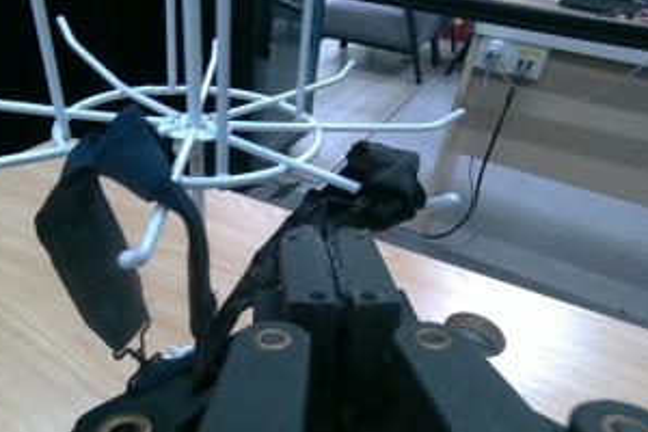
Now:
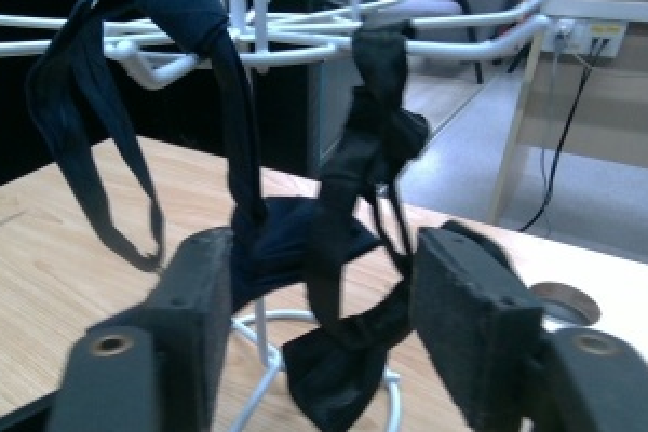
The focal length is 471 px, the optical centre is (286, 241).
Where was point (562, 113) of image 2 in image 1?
[490, 126]
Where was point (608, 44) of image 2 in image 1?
[531, 66]
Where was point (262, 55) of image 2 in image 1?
[223, 176]
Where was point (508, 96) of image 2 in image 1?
[444, 100]
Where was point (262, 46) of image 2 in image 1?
[219, 168]
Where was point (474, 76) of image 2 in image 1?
[413, 76]
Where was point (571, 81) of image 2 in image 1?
[499, 97]
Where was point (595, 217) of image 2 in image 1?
[514, 221]
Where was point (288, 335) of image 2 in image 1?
hidden
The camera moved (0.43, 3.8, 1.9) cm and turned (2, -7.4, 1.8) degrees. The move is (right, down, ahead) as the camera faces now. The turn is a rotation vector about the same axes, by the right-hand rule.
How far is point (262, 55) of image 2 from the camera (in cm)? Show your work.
In image 1: (223, 176)
Lens distortion: small
With the camera's turn undone = (223, 176) rotated by (-2, 7.4, -1.8) degrees = (283, 194)
Disparity in y = 194 - 55 = 139 px
Pixels from centre = 194 - 241 = -47 px
Depth = (focal length · move down - pixels from centre · move ahead) / disparity = (471 · 3.8 - (-47) · 1.9) / 139 = (1789.8 - (-89.3)) / 139 = 1879.1 / 139 = 13.5 cm
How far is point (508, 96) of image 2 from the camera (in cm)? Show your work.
In image 1: (444, 100)
Lens distortion: small
With the camera's turn undone = (444, 100) rotated by (-2, 7.4, -1.8) degrees = (509, 105)
Disparity in y = 105 - 96 = 9 px, too small to triangulate
Depth by eye ≈ 258.4 cm
